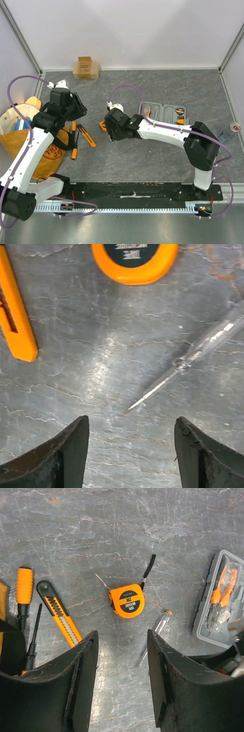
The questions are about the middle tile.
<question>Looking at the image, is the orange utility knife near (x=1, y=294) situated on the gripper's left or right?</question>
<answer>Left.</answer>
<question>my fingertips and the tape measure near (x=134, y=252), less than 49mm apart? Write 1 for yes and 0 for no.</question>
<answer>0</answer>
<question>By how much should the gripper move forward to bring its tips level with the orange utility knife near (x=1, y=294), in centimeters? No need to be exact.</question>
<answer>12cm.</answer>
